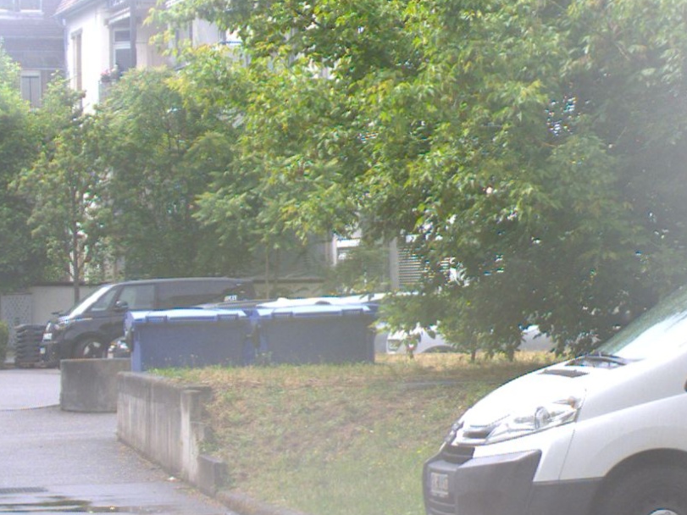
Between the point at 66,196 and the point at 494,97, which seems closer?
the point at 494,97

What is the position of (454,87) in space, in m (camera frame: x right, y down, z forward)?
(0.84, -1.28, 21.93)

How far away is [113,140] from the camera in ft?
237

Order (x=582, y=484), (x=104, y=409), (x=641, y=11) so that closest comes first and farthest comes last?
(x=582, y=484) < (x=641, y=11) < (x=104, y=409)

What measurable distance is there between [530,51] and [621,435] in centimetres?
847

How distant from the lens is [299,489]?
2079cm

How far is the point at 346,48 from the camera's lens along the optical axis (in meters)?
26.2

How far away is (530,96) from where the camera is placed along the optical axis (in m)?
21.9

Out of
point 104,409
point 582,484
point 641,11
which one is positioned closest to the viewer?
point 582,484

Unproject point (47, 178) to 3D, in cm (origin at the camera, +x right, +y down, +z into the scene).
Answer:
(-735, -196, 7204)

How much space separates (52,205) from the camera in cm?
7669

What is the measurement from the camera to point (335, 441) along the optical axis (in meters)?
22.5

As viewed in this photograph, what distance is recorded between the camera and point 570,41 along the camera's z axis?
21.8m

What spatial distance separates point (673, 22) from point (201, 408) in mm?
5715

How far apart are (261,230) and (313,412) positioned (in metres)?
46.8

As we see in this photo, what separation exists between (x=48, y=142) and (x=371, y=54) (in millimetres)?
51741

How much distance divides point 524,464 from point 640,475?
641 millimetres

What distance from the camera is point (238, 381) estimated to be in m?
24.5

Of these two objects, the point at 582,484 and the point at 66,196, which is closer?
the point at 582,484

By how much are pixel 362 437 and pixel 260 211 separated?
4780cm

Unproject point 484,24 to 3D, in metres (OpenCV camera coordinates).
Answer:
(1.07, -1.76, 22.11)

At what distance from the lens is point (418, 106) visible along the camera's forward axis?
21957 millimetres
